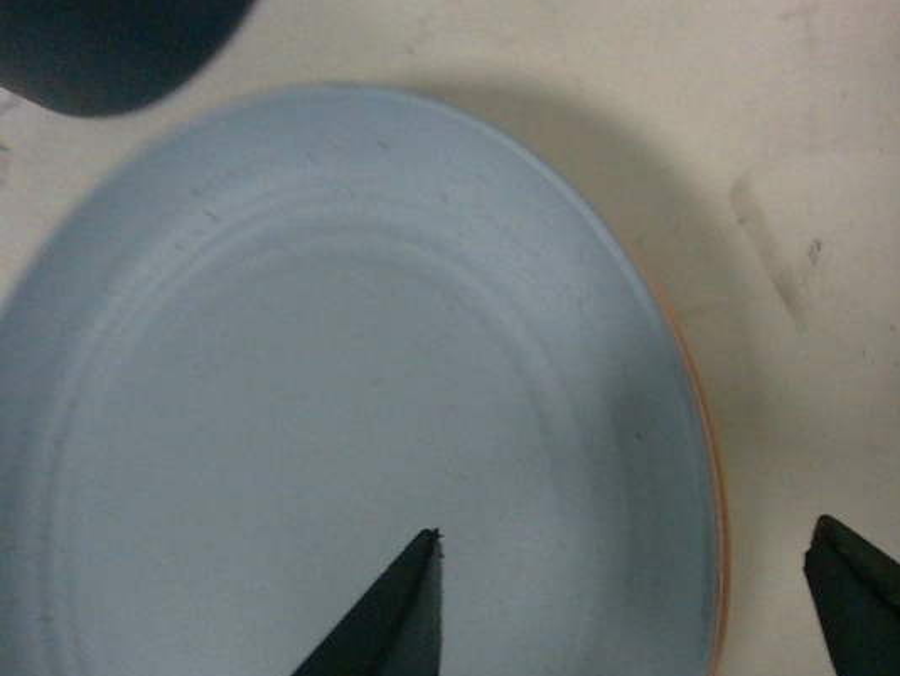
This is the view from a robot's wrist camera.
**Question:** left/right distance from the fingertips to the plate at (334, 327)
A rough figure will do.
**Answer:** 67 millimetres left

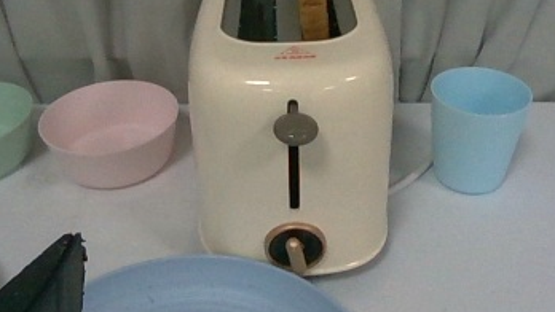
**Question:** left/right distance from the fingertips to the blue cup at (474, 120)
A rough figure will do.
**Answer:** 144 millimetres right

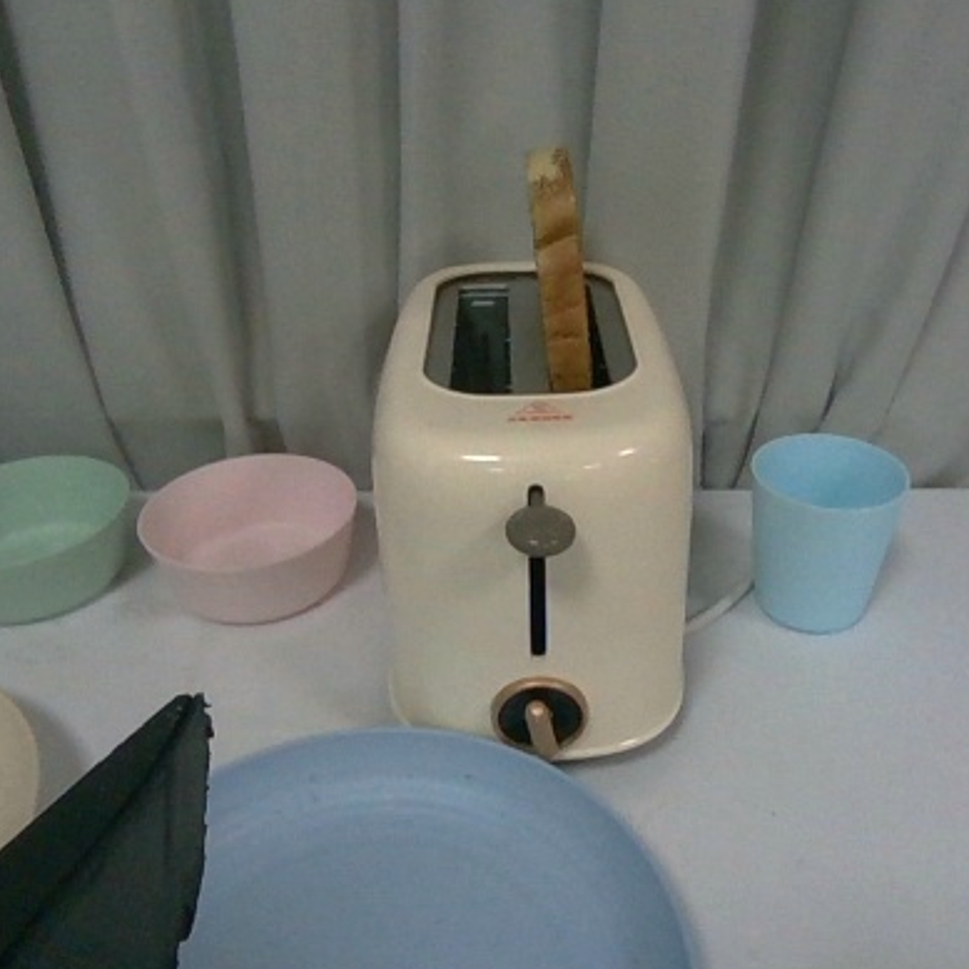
**Question:** left/right distance from the fingertips to the blue cup at (818, 541)
A rough figure will do.
**Answer:** 147 millimetres right

